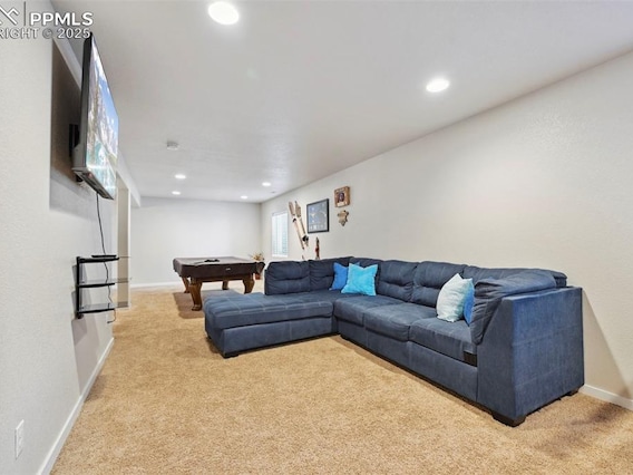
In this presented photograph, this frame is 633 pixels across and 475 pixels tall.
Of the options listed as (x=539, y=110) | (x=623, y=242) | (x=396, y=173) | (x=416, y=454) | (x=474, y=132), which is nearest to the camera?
(x=416, y=454)

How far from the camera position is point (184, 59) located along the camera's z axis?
2115 mm

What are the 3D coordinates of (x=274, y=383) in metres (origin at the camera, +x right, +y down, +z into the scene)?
(-0.34, 1.16, 2.43)

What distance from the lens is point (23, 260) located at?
1.26 meters

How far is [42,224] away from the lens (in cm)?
146

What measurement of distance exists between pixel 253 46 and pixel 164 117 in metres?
1.55

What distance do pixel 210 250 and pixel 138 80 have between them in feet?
22.0

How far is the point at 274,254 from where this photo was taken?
8.41 metres

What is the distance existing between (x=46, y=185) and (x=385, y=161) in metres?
3.79

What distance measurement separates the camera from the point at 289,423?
189 cm

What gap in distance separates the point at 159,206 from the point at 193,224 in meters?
0.95

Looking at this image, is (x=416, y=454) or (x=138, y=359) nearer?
(x=416, y=454)

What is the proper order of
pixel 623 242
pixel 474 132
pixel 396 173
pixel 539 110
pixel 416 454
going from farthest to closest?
pixel 396 173
pixel 474 132
pixel 539 110
pixel 623 242
pixel 416 454

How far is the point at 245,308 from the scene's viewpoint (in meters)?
3.13

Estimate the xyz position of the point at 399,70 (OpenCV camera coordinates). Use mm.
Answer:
(616, -1244, 2300)

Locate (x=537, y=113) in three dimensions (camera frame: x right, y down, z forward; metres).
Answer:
(1.85, -1.04, 2.61)

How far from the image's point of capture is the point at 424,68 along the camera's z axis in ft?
7.44

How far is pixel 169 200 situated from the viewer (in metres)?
8.16

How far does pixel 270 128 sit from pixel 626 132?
9.73 ft

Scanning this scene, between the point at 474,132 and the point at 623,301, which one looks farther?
the point at 474,132

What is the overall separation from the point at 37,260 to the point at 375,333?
2581 millimetres

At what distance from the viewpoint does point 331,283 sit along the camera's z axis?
4409mm

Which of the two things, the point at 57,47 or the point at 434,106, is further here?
the point at 434,106
